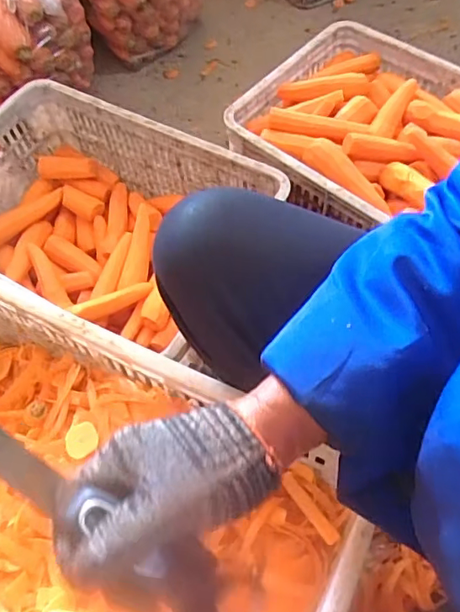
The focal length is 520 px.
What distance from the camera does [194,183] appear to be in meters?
0.889

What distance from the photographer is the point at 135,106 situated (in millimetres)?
1289

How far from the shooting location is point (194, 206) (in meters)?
0.454

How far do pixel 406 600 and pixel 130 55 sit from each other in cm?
130.5

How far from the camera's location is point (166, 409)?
1.985 ft

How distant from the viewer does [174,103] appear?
1290mm

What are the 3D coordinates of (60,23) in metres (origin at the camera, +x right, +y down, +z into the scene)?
(-0.369, -0.613, 1.108)

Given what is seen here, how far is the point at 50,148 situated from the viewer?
1.005 meters

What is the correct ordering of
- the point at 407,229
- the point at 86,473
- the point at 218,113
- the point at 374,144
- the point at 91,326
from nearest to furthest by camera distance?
1. the point at 86,473
2. the point at 407,229
3. the point at 91,326
4. the point at 374,144
5. the point at 218,113

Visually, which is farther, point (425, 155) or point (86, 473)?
point (425, 155)

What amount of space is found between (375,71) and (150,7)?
24.32 inches

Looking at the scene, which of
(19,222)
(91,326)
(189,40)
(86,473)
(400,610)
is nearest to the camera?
(86,473)

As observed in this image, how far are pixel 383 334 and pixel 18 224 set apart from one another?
807mm

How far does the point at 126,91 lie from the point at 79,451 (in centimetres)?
101.9

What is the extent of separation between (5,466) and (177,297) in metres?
0.212

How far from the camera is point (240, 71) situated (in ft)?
4.338

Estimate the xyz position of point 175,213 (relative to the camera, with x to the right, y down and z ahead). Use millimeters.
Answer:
(-49, -82, 464)

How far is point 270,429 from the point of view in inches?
12.61

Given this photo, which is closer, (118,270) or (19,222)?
(118,270)

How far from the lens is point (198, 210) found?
45.2 centimetres

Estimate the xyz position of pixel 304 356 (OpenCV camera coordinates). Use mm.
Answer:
(47, 31, 332)

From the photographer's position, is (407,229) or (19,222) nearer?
(407,229)

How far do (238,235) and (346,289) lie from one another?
13.2 centimetres
